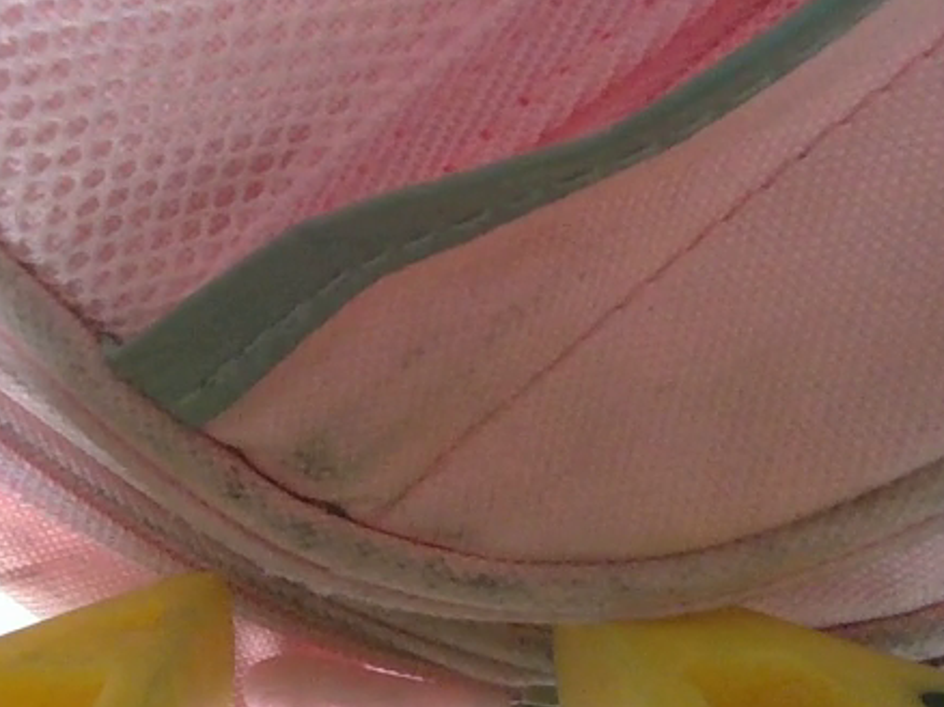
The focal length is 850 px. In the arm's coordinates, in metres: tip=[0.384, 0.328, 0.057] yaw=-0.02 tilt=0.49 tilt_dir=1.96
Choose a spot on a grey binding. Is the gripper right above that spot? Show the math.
Grey binding: at (503, 208)
Going straight down, the gripper lands at: (390, 616)
Offset right in the image ≈ 0.014 m
Offset up in the image ≈ 0.043 m
Image right, in the arm's axes = (cos(yaw), sin(yaw)) = (cos(-0.02), sin(-0.02)) = (1.000, -0.020)
Image up, in the arm's axes = (-sin(yaw), cos(yaw)) = (0.020, 1.000)
Move = offset right * image right + offset up * image up = 0.014 * (1.000, -0.020) + 0.043 * (0.020, 1.000) = (0.015, 0.043) m
Target = tip + move = (0.384, 0.328) + (0.015, 0.043) = (0.399, 0.371) m
Length of the move = sqrt(0.015^2 + 0.043^2) = 0.046 m
Lined up (within 0.02 m)? 0.046 >= 0.02, so no
